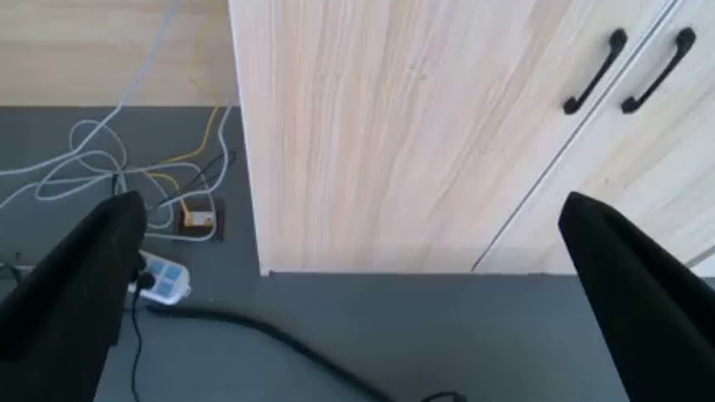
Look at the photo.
Relative to the camera, the cabinet doors at <450, 89> sits at a depth of 65 cm.
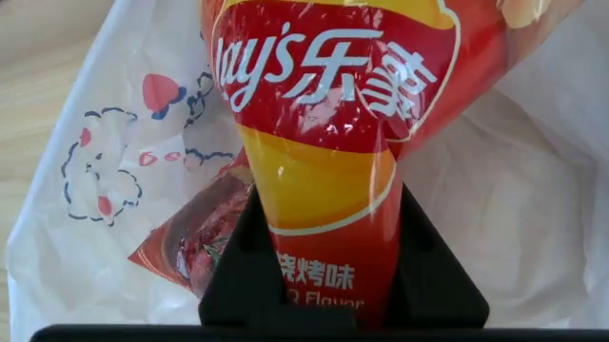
Relative to the camera, the point at <84, 22> sits at a depth of 35 cm.
